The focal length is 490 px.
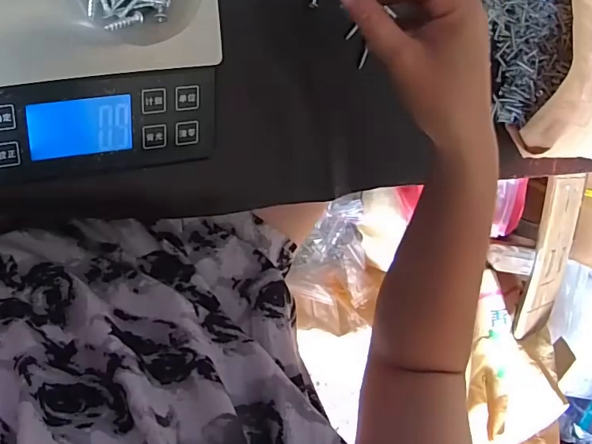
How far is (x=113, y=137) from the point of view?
0.846ft

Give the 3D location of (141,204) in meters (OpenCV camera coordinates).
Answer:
(-0.096, -0.011, 0.295)

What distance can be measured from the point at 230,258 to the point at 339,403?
22.8 cm

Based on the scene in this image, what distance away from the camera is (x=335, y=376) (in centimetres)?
54.6

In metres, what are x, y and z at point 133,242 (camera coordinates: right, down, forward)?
(-0.128, 0.017, 0.372)

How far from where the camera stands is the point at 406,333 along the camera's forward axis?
34.7cm

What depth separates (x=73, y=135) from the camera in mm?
244

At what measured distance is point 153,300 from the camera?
32.4 centimetres

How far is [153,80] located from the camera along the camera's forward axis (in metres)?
0.252

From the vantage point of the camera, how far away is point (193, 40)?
0.248 metres

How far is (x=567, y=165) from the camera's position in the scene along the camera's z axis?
58.6cm

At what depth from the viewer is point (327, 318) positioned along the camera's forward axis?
2.050 ft

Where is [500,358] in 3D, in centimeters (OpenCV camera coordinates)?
(36.5, 23.2, 76.1)
